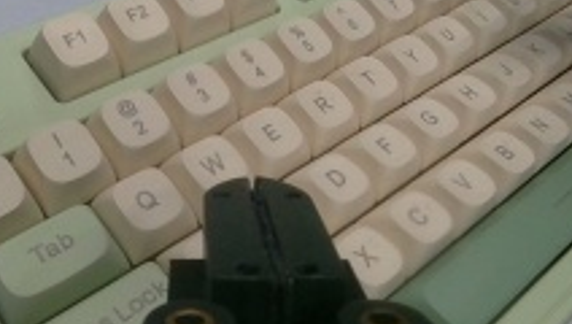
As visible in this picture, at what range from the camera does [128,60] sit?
147 millimetres

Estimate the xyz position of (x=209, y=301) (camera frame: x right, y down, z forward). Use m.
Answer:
(-0.010, 0.018, 0.076)

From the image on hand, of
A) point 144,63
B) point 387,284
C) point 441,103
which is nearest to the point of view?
point 387,284

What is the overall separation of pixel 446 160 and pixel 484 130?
0.022 metres

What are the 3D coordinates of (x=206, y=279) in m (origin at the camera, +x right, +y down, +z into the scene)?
(-0.011, 0.016, 0.077)

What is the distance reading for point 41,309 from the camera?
105mm

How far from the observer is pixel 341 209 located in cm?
13.9

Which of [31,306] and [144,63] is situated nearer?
[31,306]

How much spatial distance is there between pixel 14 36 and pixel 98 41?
25 millimetres

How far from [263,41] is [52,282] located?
3.37 inches

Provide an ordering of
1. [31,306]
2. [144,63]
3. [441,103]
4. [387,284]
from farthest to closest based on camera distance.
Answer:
[441,103] > [144,63] > [387,284] > [31,306]

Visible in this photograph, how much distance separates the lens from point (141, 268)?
11.5 cm

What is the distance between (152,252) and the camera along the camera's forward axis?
0.121 m

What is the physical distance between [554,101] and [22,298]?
0.523ft

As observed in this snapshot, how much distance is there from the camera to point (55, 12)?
198mm

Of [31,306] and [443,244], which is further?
[443,244]

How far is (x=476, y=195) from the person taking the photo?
0.503 ft

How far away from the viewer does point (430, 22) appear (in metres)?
0.194

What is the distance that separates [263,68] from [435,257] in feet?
0.207

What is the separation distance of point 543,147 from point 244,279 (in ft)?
0.408

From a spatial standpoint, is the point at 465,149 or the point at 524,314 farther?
the point at 465,149

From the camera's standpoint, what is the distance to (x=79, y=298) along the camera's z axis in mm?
110

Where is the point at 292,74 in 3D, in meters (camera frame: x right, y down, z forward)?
(0.001, -0.023, 0.162)
